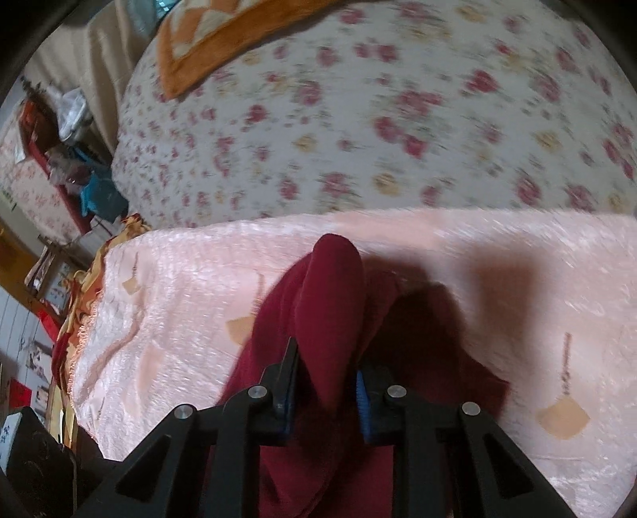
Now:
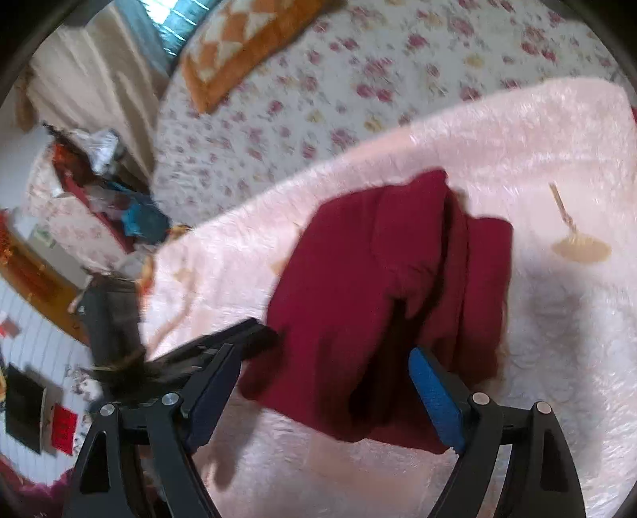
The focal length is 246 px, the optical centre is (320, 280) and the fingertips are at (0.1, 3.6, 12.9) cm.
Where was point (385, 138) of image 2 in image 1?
[398, 212]
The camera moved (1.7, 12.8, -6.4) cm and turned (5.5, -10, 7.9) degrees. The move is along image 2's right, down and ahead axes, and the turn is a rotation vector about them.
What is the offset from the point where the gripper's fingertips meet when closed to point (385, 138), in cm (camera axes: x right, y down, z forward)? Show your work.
Match in image 1: (398, 212)
Lens distortion: too large to triangulate
Estimated depth ≈ 25.4 cm
Right of the camera ≈ 7.9 cm
Down from the camera ≈ -17.3 cm
Offset = (right, down, depth) - fingertips = (7.9, -17.3, 25.4) - (0.1, 3.6, 12.9) = (7.8, -20.9, 12.5) cm
Would the fingertips close on that exact spot? no
